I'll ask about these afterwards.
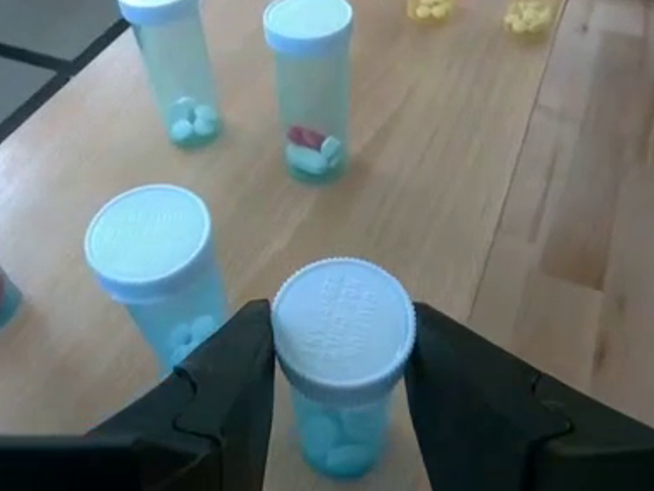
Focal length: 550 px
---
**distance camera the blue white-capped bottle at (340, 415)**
103 millimetres

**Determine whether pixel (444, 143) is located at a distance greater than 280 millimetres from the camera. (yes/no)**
No

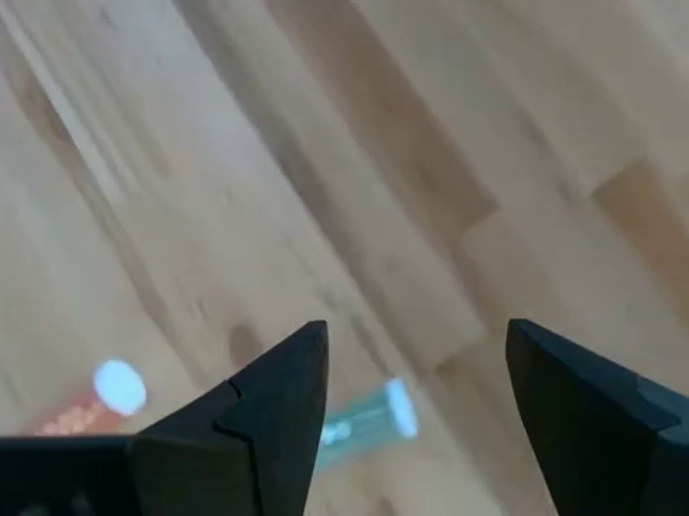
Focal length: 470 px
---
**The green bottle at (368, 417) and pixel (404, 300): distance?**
62 millimetres

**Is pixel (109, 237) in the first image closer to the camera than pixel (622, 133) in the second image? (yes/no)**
Yes

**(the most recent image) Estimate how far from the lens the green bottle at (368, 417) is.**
234 millimetres

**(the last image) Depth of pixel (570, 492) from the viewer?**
76 millimetres

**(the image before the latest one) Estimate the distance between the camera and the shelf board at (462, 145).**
209 millimetres

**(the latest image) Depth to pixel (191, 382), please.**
244 millimetres

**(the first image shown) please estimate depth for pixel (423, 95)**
228 millimetres

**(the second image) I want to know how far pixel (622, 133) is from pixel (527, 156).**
55 millimetres

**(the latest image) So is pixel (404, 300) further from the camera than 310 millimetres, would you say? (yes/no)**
No

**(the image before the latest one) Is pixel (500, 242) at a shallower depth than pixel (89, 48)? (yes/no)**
Yes

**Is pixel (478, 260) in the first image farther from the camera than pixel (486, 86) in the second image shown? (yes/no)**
No

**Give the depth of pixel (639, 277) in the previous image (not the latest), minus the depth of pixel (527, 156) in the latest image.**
96 millimetres

